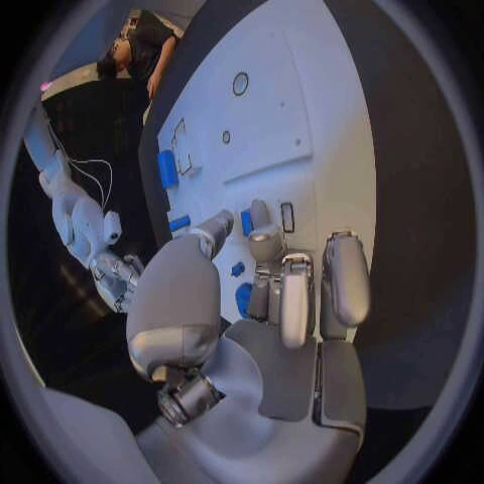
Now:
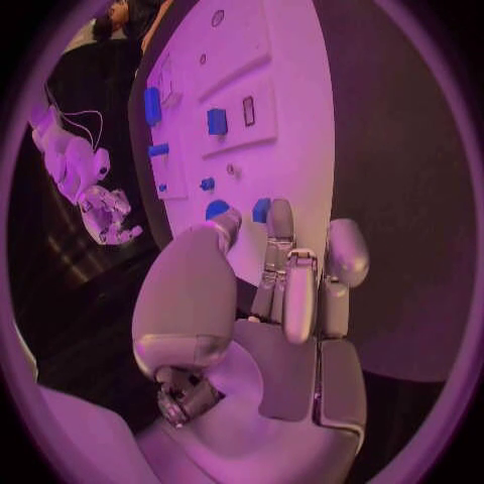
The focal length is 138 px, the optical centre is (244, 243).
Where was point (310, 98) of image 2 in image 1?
[354, 214]
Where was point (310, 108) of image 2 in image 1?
[352, 224]
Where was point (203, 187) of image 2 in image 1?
[234, 274]
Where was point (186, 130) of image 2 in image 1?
[209, 209]
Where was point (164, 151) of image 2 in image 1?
[185, 224]
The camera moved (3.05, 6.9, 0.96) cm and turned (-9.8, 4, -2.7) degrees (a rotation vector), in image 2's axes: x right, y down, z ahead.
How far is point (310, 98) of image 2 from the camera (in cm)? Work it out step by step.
In image 1: (354, 214)
Lens distortion: too large to triangulate
Estimated depth ≈ 8.7 cm
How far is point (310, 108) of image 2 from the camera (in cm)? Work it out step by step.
In image 1: (352, 224)
Lens distortion: too large to triangulate
Estimated depth ≈ 9.1 cm
